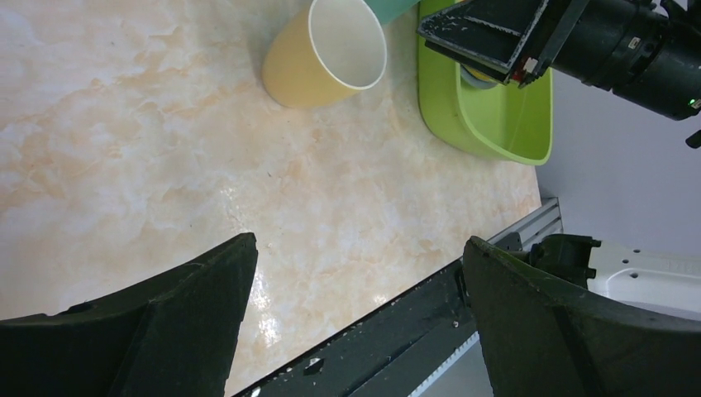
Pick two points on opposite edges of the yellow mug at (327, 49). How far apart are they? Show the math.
Real size: about 11.5 cm
Endpoints: (262, 74), (381, 29)
Apparent size = sqrt((381 - 262)^2 + (74 - 29)^2) = 127 px
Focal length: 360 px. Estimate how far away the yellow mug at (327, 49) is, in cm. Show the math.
Distance from the camera = focal length * real size / apparent size = 360 * 11.5 / 127 = 32.6 cm
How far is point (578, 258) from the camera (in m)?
0.457
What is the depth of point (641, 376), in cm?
5.6
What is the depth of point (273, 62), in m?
0.308
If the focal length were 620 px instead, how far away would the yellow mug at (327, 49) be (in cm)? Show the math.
Distance from the camera = focal length * real size / apparent size = 620 * 11.5 / 127 = 56.1 cm
